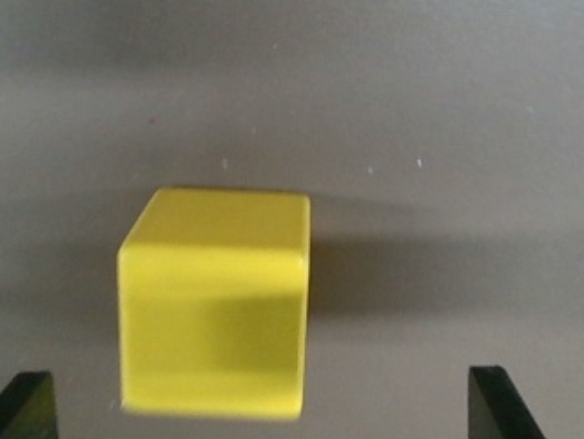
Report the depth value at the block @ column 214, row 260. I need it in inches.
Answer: approximately 7.2 inches
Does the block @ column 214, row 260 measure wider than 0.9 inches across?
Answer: yep
